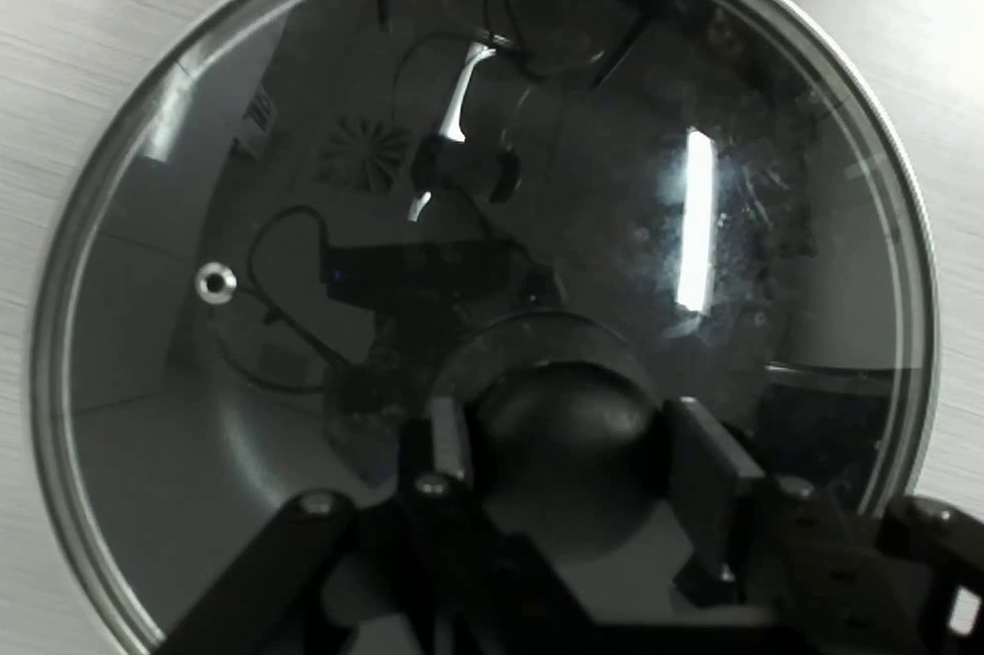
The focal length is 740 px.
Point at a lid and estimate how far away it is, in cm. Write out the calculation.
Location: (405, 187)
Edges: (31, 360), (912, 185)
Size in pixels = √((912 − 31)² + (360 − 185)²) = 898 px
Actual size ≈ 25.1 cm
Depth = focal length × actual size ÷ size in pixels = 740 × 25.1 ÷ 898 = 20.7 cm
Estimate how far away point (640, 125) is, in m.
0.204
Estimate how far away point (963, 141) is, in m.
0.311
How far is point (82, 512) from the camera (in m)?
0.205
